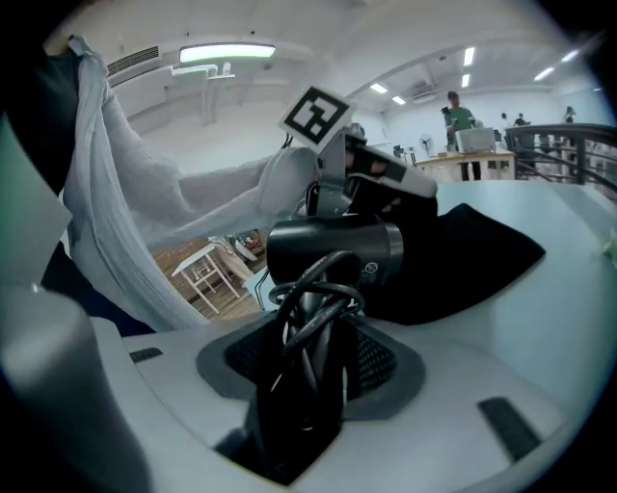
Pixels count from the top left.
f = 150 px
Operator: Can you tell if the point at (269, 151) is more than 5000mm away from the camera? Yes or no?
Robot: No
Operator: Which is the closer of the two, the point at (352, 150) or the point at (196, 157)? Reply in plain English.
Robot: The point at (352, 150) sits closer.
Operator: depth from camera for the point at (399, 166)
Use millimeters. Reply in plain English.
Robot: 129mm or so.
Operator: From this vantage point, how far off is the point at (365, 172)? Use millimeters. Reply in plain English.
Robot: It's 146mm away.
Operator: Out of the point at (384, 173) and the point at (252, 125), which is closer in? Reply in plain English.
Robot: The point at (384, 173), it seems.
